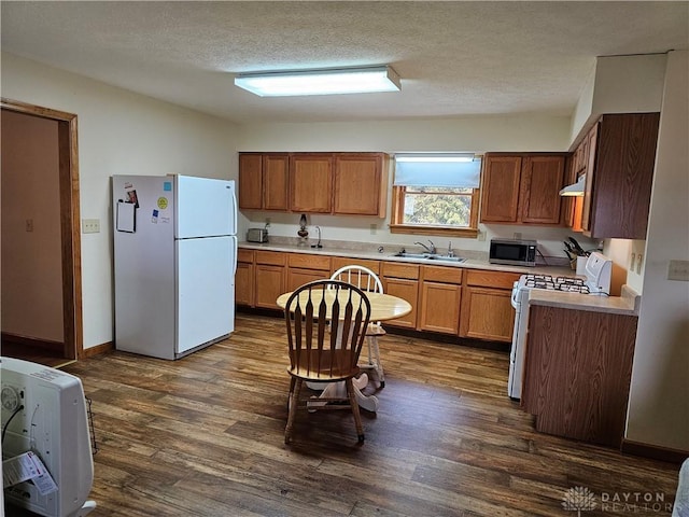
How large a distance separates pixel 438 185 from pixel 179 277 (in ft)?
9.31

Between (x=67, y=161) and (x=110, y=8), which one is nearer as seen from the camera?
(x=110, y=8)

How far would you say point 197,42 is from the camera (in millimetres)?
2631

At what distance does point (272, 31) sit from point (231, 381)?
95.5 inches

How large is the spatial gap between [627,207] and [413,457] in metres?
1.87

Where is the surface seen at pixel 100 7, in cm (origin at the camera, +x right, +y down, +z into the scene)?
(-119, -123, 220)

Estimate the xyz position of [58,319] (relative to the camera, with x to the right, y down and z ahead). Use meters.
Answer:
(-2.46, 0.52, 3.87)

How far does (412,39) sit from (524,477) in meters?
2.41

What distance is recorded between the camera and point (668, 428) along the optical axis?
2551mm

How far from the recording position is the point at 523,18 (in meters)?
2.16

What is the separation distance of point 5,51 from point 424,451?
12.1 feet

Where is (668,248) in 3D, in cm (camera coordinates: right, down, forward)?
(177, -6, 246)

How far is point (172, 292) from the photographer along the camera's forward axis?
12.4 ft

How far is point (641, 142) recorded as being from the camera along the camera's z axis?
254cm

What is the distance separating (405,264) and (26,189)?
3510 mm

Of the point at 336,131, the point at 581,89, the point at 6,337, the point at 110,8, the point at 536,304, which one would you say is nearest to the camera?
the point at 110,8

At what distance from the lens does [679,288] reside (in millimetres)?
2471

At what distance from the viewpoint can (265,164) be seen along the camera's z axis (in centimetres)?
546

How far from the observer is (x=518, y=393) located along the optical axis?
3260 mm

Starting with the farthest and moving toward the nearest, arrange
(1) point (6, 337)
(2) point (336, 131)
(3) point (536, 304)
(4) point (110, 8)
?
1. (2) point (336, 131)
2. (1) point (6, 337)
3. (3) point (536, 304)
4. (4) point (110, 8)

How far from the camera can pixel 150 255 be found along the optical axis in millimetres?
3814

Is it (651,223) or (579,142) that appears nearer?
(651,223)

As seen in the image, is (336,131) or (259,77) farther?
(336,131)
